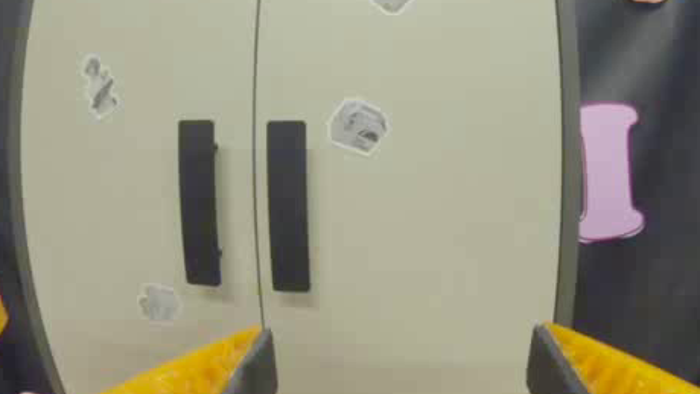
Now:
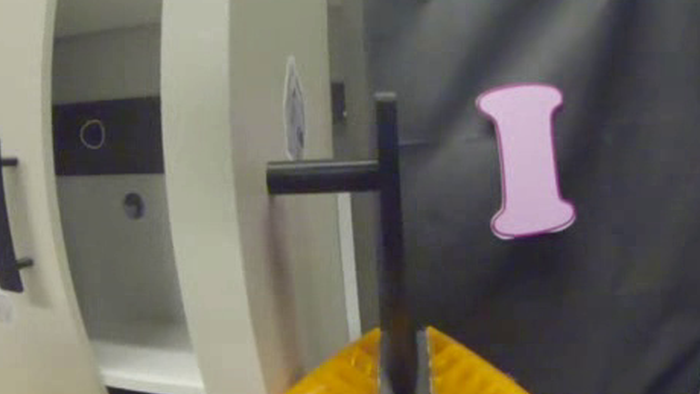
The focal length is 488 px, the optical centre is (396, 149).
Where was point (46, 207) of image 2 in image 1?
[248, 197]
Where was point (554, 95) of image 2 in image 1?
[631, 113]
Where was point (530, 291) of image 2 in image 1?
[599, 292]
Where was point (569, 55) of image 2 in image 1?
[643, 77]
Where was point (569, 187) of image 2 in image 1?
[640, 198]
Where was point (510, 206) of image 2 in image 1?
[590, 213]
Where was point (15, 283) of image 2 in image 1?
[211, 276]
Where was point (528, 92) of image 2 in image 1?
[609, 109]
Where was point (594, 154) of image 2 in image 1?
[659, 168]
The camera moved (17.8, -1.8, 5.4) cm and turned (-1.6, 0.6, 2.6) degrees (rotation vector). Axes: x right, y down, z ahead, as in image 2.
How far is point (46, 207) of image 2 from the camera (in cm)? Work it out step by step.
Match in image 1: (248, 197)
Lens distortion: too large to triangulate
Depth by eye ≈ 33.9 cm
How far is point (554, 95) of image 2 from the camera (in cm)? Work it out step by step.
Match in image 1: (631, 113)
Lens distortion: too large to triangulate
Depth by eye ≈ 90.5 cm
